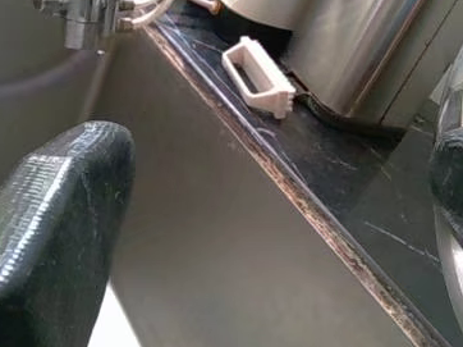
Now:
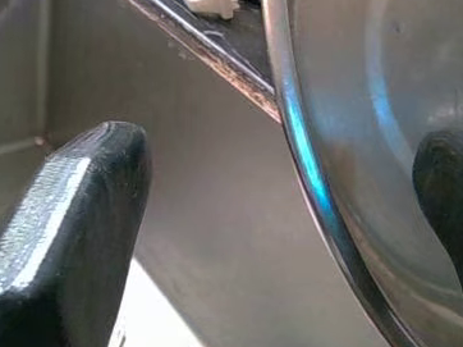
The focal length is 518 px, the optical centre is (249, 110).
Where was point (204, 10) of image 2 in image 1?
[259, 107]
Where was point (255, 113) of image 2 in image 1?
[295, 216]
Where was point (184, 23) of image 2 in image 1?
[240, 116]
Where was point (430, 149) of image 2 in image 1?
on the gripper
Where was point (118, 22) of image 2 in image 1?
[173, 99]
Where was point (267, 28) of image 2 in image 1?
moved
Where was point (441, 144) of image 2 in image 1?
on the gripper
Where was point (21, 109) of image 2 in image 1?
hidden
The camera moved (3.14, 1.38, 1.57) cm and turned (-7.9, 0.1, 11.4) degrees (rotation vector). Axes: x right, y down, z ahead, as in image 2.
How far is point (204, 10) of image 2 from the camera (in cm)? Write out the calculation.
In image 1: (259, 107)
Lens distortion: small
With the camera's turn undone = (259, 107) rotated by (7.9, -0.1, -11.4) degrees = (250, 34)
Parallax in x = 250 - 204 = 46 px
Pixels from centre = 250 - 249 = 1 px
Depth = (focal length * move right - pixels from centre * move ahead) / parallax = (518 * 3.14 - 1 * 1.57) / 46 = (1626.52 - 1.57) / 46 = 1624.95 / 46 = 35.3 cm
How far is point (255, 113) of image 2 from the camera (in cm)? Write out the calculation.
In image 1: (295, 216)
Lens distortion: small
With the camera's turn undone = (295, 216) rotated by (7.9, -0.1, -11.4) degrees = (306, 133)
Parallax in x = 306 - 255 = 51 px
Pixels from centre = 306 - 249 = 57 px
Depth = (focal length * move right - pixels from centre * move ahead) / parallax = (518 * 3.14 - 57 * 1.57) / 51 = (1626.52 - 89.49) / 51 = 1537.03 / 51 = 30.1 cm
